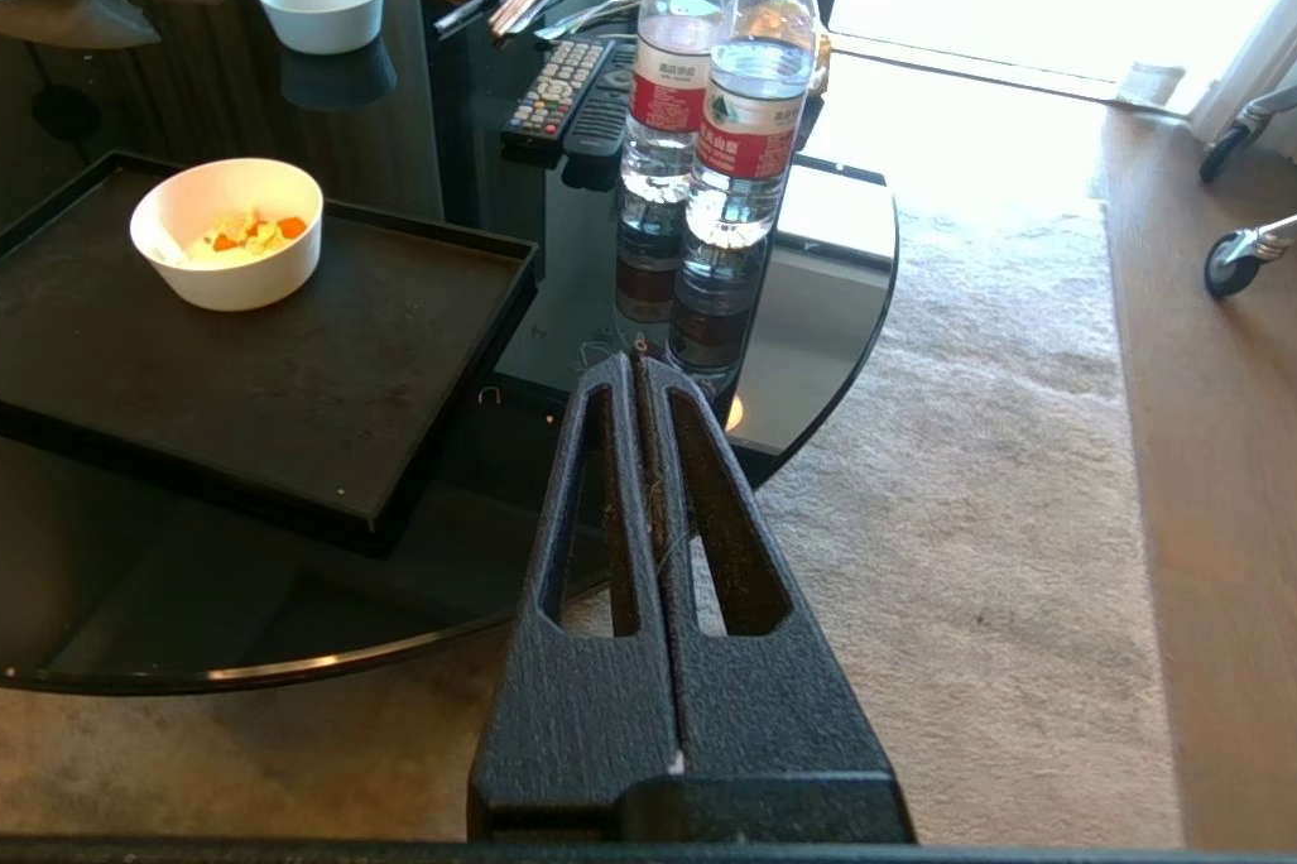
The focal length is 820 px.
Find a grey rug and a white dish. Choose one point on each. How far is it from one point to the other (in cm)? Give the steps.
Grey rug: at (951, 505), depth ~ 99.5 cm
White dish: at (233, 186), depth ~ 56.9 cm
Difference across the image ~ 75.5 cm
Depth difference = 99.5 - 56.9 = 42.6 cm
Total distance = sqrt(difference across the image**2 + depth difference**2) = sqrt(75.5**2 + 42.6**2) = 86.7 cm
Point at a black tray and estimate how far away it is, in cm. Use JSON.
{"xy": [272, 407], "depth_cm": 48.2}
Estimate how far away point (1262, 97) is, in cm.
141.2
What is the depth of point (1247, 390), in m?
1.147
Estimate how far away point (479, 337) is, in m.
0.512
